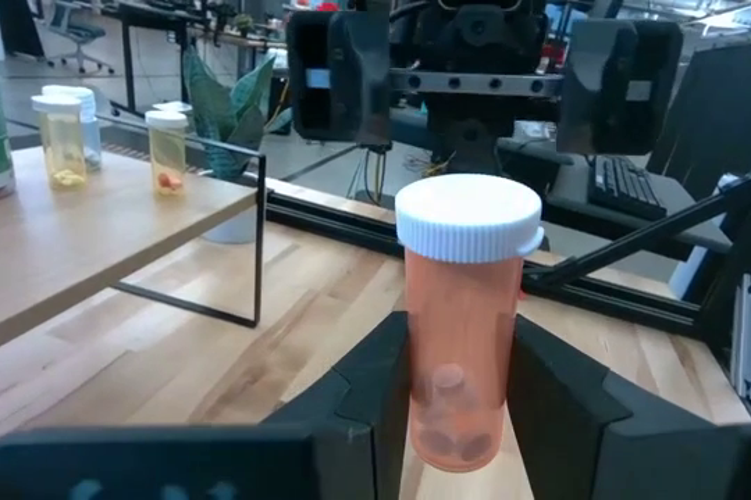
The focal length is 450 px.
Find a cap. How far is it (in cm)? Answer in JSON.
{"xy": [54, 103], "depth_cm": 30.4}
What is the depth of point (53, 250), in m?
0.248
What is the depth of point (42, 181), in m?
0.324
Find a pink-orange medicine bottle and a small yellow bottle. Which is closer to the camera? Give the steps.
Pink-orange medicine bottle: at (469, 215), depth ≈ 7.0 cm
Small yellow bottle: at (166, 122), depth ≈ 32.4 cm
Compare the depths: 7.0 < 32.4
Closer: pink-orange medicine bottle
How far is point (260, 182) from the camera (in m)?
0.388
